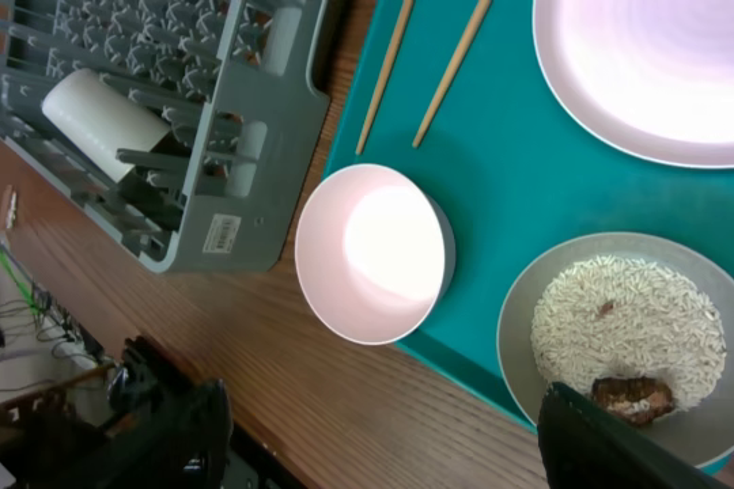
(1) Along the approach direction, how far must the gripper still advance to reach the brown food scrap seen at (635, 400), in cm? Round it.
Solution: Around 10 cm to go.
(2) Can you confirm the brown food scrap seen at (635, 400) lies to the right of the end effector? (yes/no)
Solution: yes
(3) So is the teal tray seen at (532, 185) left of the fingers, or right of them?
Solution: Going by the photo, right.
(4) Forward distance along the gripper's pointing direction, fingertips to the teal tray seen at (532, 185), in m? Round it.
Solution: 0.20 m from the fingertips.
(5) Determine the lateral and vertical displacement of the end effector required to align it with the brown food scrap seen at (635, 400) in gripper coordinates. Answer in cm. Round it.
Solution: The gripper should go 13 cm right and 10 cm down.
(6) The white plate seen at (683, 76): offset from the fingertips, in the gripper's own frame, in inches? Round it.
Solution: The TCP reaches the white plate seen at (683, 76) after a tool-frame translation of 6 in right, 2 in up and 7 in forward.
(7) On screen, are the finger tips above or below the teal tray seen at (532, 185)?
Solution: The finger tips appear below the teal tray seen at (532, 185) in the image.
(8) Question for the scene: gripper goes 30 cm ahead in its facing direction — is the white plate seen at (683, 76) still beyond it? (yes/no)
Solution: no
